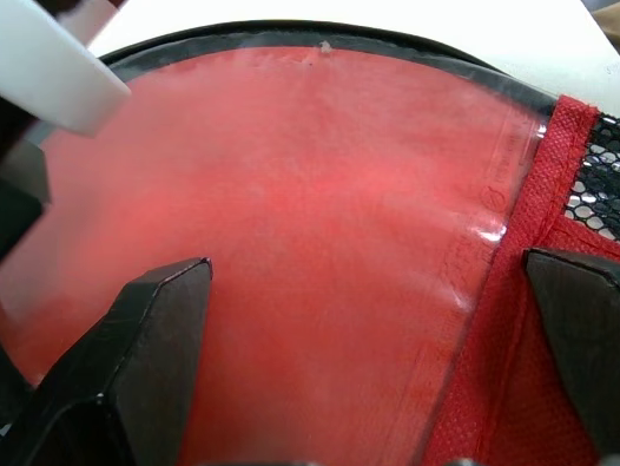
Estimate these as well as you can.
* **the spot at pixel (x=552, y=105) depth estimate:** 134 millimeters
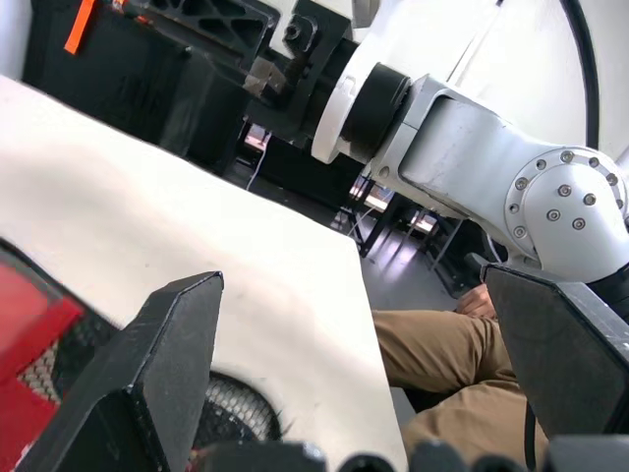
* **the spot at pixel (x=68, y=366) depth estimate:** 167 millimeters
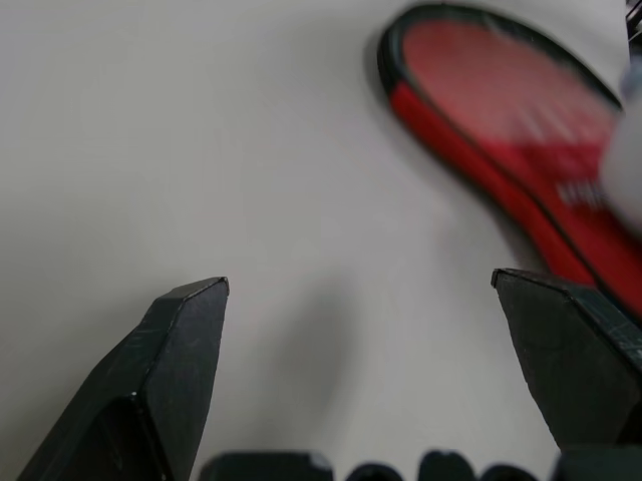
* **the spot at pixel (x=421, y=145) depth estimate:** 211 millimeters
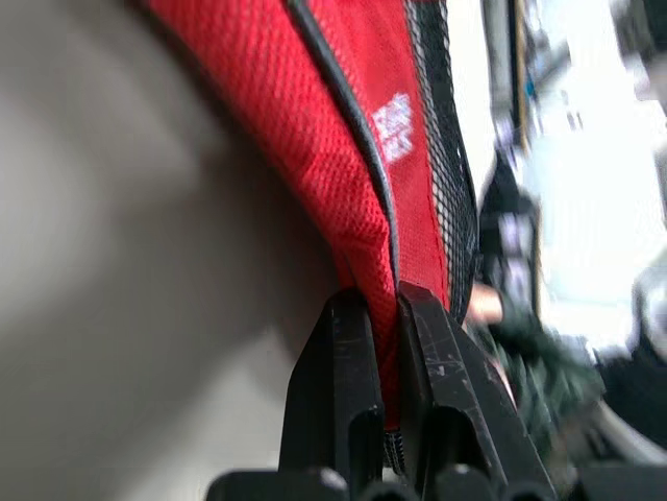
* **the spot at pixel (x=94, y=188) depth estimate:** 69 millimeters
